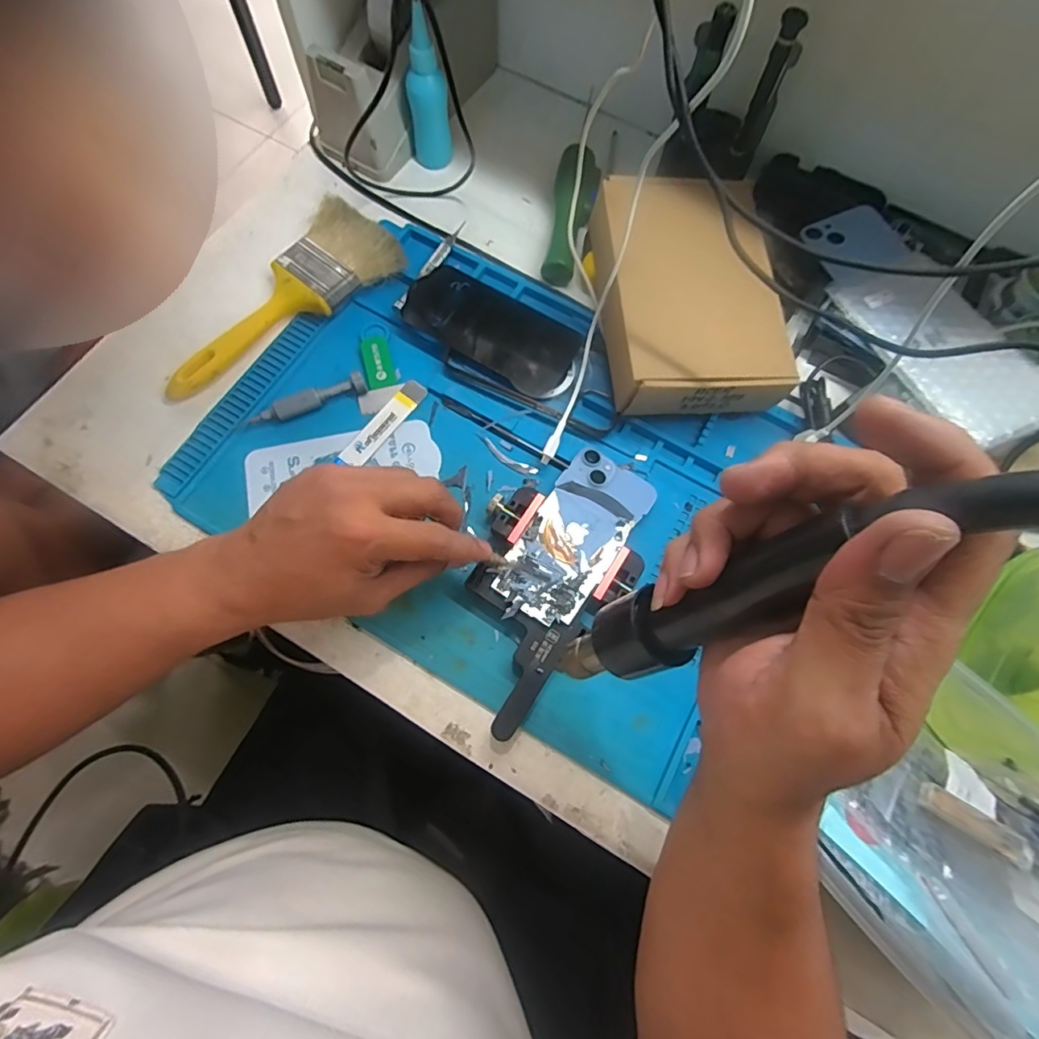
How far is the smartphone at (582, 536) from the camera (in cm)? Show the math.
Edges: (620, 466), (504, 618)
Physical size across the line of sight ~ 13.8 cm
Size in pixels = sqrt((620 - 504)**2 + (618 - 466)**2) = 191 px
Focal length ~ 530 px
Distance = focal length * physical size / size in pixels = 530 * 13.8 / 191 = 38.3 cm
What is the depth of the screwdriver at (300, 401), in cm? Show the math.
Edges: (247, 423), (364, 380)
Physical size across the line of sight ~ 9.9 cm
Size in pixels = sqrt((364 - 247)**2 + (423 - 380)**2) = 125 px
Distance = focal length * physical size / size in pixels = 530 * 9.9 / 125 = 42.0 cm
